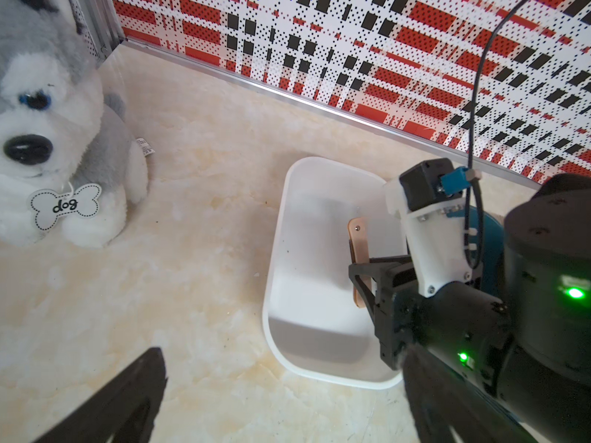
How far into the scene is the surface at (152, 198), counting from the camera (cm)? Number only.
31.9
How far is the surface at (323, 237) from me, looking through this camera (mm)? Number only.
363
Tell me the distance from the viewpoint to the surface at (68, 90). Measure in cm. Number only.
15.6
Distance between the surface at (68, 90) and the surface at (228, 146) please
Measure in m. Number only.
0.240
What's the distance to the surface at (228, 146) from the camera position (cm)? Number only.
39.0
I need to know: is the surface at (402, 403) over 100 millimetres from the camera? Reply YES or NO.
YES.
